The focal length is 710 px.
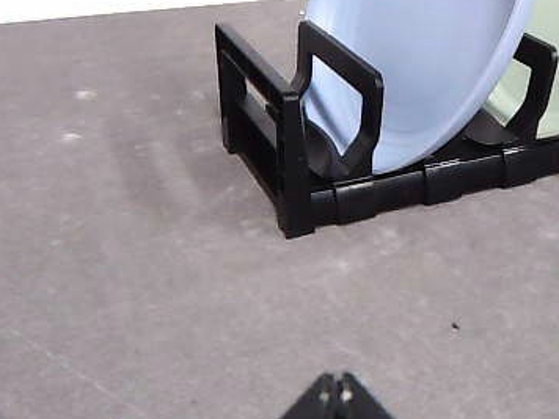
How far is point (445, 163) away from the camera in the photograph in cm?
39.5

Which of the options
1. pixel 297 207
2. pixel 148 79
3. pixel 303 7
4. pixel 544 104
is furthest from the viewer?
pixel 303 7

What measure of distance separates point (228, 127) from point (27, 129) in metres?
0.139

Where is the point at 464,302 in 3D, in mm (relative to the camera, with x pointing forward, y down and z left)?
(323, 43, -85)

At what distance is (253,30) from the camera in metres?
0.668

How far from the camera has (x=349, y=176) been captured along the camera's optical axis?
381mm

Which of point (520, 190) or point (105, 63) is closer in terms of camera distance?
point (520, 190)

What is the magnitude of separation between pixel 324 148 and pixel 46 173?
166mm

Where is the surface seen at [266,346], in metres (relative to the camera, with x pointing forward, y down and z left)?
(0.303, 0.058, 0.006)

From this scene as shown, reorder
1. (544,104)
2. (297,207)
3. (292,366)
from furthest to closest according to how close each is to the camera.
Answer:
(544,104) > (297,207) > (292,366)

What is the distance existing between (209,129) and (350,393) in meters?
0.385

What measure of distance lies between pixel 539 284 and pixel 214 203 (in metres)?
0.181

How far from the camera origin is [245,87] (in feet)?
1.411

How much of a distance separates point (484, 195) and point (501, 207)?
0.015 meters

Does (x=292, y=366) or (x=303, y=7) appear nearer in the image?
(x=292, y=366)

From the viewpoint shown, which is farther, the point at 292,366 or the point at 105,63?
the point at 105,63

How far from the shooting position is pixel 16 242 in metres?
0.376

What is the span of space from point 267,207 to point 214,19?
343mm

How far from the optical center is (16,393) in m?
0.284

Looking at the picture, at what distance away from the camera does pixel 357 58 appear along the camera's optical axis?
1.235 feet

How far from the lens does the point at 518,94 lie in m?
0.430

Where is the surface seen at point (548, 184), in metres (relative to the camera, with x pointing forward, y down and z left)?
(0.414, -0.015, -0.160)

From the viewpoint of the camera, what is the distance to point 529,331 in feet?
0.998
